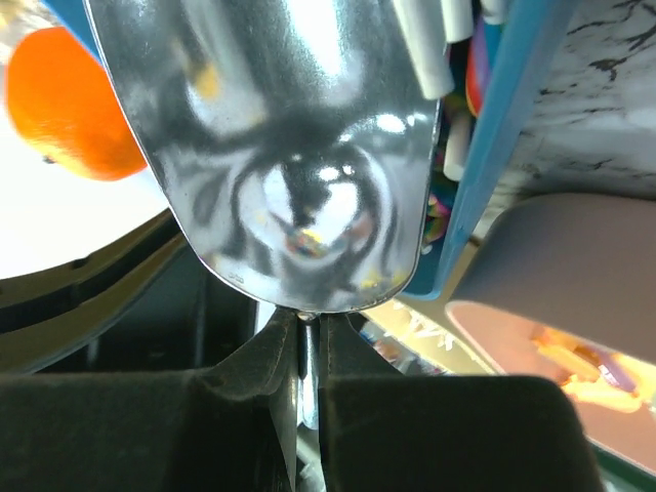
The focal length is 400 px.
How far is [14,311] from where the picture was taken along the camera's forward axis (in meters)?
0.15

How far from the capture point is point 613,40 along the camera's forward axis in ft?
0.24

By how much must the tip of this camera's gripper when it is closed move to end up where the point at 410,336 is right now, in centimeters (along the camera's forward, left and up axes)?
(17.1, -7.0, -5.1)

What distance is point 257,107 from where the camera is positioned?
7.7cm

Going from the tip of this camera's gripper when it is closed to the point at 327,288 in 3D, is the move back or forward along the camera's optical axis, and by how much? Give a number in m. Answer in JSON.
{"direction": "back", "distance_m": 0.042}

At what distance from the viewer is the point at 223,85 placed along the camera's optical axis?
2.93 inches

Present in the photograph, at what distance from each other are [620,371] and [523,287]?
0.457ft

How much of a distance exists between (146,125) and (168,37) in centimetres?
1.8

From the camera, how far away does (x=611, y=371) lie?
7.76 inches

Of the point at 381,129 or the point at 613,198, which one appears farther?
the point at 613,198

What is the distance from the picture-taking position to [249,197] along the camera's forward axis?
88 millimetres

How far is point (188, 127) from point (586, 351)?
20.6 centimetres

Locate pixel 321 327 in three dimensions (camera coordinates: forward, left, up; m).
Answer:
(0.109, 0.003, -0.021)

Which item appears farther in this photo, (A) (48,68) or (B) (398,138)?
(A) (48,68)

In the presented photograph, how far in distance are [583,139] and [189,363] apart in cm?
15.8

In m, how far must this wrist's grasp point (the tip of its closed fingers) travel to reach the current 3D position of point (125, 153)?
0.13

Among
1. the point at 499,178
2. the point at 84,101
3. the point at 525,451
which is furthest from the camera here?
the point at 84,101

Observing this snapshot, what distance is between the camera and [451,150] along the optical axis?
3.45 inches

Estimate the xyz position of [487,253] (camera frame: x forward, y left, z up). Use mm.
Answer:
(121, -47, -2)

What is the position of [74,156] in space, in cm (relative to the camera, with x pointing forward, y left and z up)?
(18.9, 12.2, 4.4)

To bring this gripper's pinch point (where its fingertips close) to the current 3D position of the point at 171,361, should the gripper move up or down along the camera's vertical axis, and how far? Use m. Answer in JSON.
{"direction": "down", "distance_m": 0.027}

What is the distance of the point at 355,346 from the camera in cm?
9.4

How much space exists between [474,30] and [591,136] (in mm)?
50

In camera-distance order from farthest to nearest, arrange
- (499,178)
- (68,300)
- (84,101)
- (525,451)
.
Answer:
(84,101), (68,300), (499,178), (525,451)

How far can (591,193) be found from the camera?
0.370 ft

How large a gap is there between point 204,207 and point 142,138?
0.02 m
